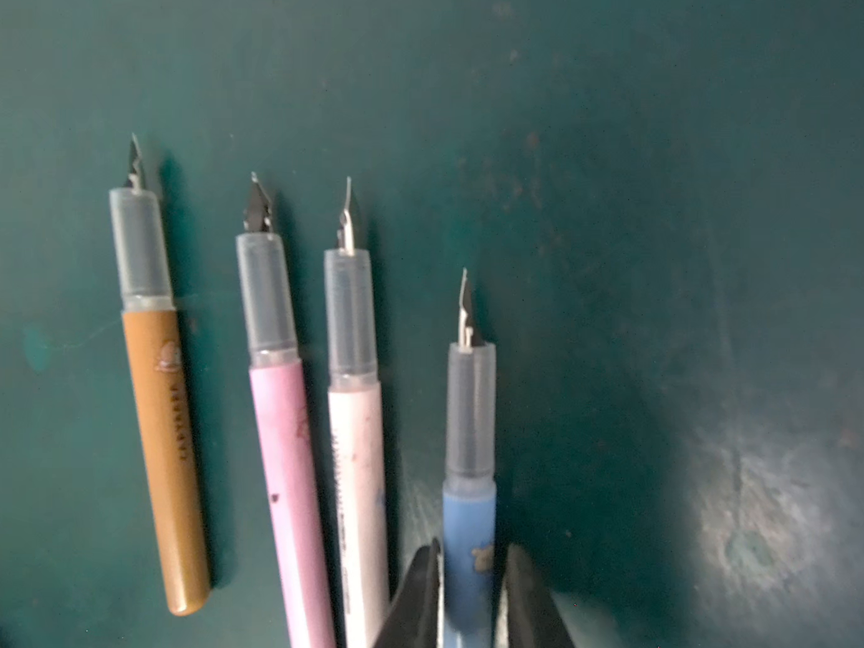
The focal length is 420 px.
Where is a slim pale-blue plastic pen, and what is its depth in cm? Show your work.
Position in the image: (470, 489)
Edges: (443, 493), (495, 493)
Apparent size = 495 - 443 = 52 px
Physical size ≈ 1.1 cm
Depth = focal length · physical size / apparent size = 420 · 1.1 / 52 = 8.9 cm
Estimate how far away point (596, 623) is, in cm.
9.6
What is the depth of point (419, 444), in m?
0.105
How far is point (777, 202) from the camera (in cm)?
8.2
